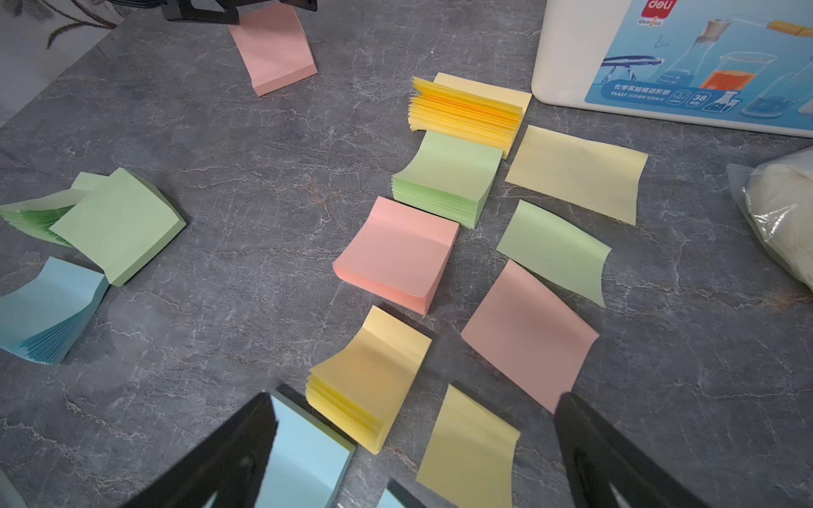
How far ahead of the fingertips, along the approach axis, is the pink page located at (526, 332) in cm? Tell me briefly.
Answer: It's 9.7 cm.
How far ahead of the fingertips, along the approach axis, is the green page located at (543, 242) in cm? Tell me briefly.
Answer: It's 14.6 cm.
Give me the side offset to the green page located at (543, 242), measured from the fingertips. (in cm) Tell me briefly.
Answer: That's 10.2 cm to the right.
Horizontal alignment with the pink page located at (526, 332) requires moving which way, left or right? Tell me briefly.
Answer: From what I can see, right.
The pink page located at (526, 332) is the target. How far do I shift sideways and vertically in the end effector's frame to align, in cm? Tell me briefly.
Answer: Shift 8.0 cm to the right and 5.6 cm down.
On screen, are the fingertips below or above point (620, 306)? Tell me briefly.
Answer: In the frame, the fingertips are below point (620, 306).
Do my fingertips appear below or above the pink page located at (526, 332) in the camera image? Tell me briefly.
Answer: The fingertips appear below the pink page located at (526, 332) in the camera image.
